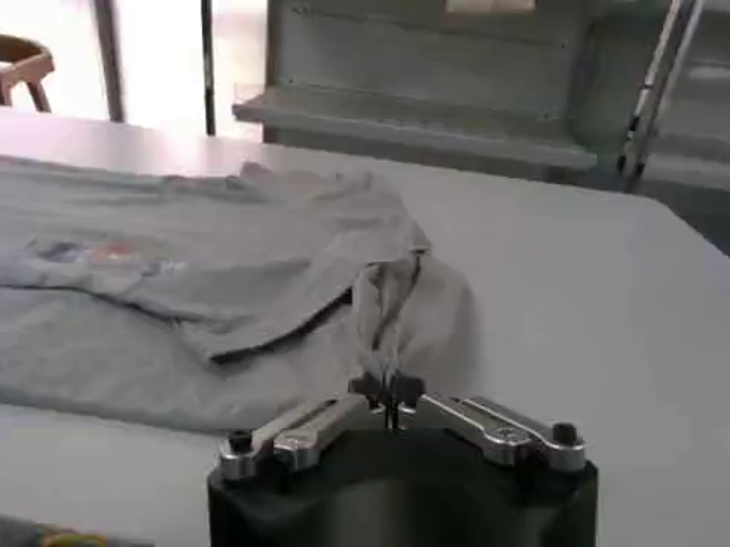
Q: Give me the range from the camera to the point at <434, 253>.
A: 0.44 meters.
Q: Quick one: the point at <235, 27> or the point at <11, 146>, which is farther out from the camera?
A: The point at <235, 27>.
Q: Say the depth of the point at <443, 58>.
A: 1.46 meters.
